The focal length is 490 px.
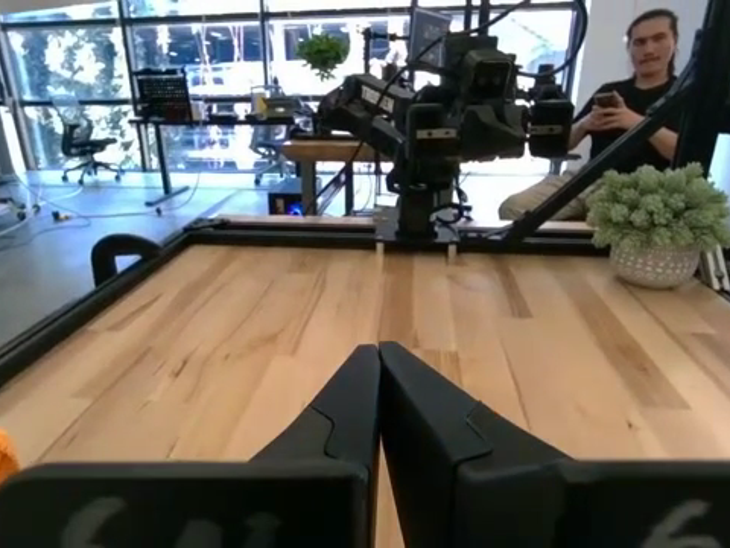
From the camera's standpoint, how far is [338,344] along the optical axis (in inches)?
19.48

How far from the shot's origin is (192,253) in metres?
0.749

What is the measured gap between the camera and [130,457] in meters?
0.336

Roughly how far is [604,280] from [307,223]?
1.501ft

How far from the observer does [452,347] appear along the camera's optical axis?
492 mm

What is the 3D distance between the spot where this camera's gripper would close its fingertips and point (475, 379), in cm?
35.2

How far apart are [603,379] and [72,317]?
53.2 centimetres

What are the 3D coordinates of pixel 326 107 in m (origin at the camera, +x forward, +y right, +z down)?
(0.862, -0.070, -0.291)

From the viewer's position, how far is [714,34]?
0.724 m

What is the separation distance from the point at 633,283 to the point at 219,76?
4246 mm

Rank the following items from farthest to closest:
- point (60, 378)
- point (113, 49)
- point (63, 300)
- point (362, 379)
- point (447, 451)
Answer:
point (113, 49) → point (63, 300) → point (60, 378) → point (362, 379) → point (447, 451)

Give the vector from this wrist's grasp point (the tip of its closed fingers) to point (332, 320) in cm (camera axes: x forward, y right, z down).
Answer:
(43.2, -3.9, 3.1)

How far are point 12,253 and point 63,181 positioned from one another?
5.671 feet

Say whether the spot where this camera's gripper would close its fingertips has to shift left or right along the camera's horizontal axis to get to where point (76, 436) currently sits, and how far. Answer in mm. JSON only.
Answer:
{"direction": "left", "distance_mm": 220}

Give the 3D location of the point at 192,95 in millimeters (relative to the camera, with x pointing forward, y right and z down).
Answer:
(4229, -1522, -1571)

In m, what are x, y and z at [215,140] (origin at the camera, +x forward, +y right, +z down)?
(4.449, -1.385, -1.224)

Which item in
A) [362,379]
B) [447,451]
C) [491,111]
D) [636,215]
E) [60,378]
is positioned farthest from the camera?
[636,215]

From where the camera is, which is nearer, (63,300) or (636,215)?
(636,215)

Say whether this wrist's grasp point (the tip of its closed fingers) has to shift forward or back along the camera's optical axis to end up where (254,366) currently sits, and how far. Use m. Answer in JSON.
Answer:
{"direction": "forward", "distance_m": 0.345}

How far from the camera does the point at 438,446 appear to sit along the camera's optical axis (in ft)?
0.210

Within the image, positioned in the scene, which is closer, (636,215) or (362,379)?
(362,379)

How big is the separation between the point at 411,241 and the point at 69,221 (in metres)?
3.975

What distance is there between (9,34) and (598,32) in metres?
4.846

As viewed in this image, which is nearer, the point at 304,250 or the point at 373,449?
the point at 373,449

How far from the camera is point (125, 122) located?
4417mm

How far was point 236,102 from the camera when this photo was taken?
13.917ft

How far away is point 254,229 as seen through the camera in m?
0.826
